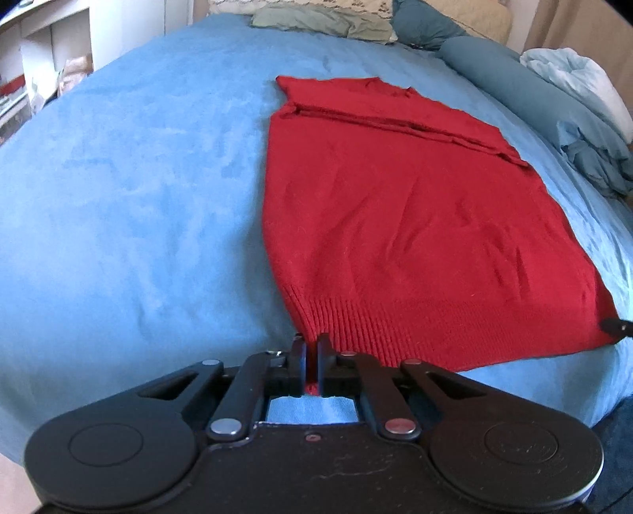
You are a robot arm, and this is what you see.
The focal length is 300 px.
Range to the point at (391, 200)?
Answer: 10.2 in.
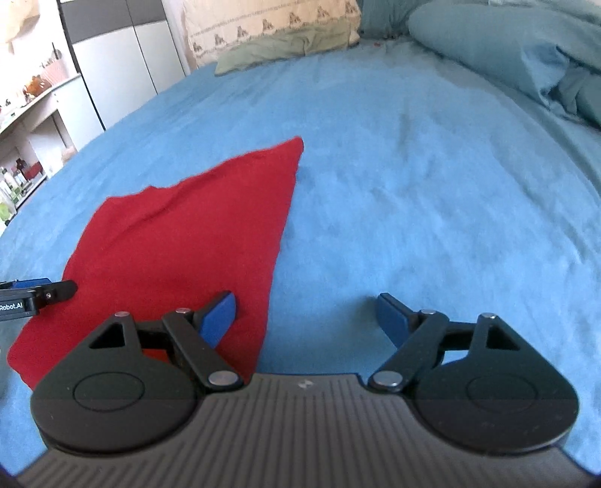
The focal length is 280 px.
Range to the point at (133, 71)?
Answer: 40.2 in.
